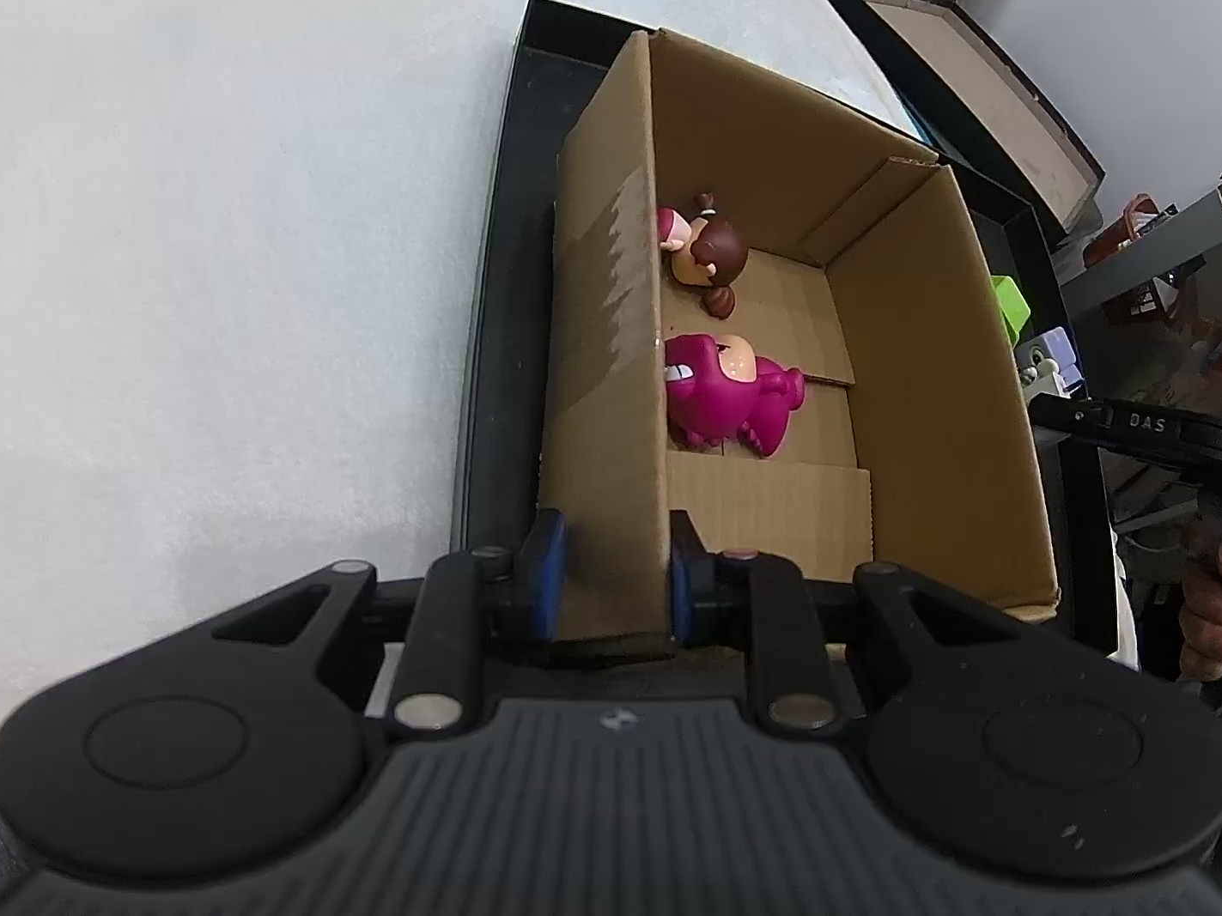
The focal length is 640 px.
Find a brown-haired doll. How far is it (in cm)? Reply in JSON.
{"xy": [708, 251], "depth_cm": 25.7}
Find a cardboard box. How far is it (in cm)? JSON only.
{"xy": [932, 349], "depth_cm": 23.6}
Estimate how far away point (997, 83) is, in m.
0.722
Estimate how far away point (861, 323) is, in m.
0.284
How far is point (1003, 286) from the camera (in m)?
0.334
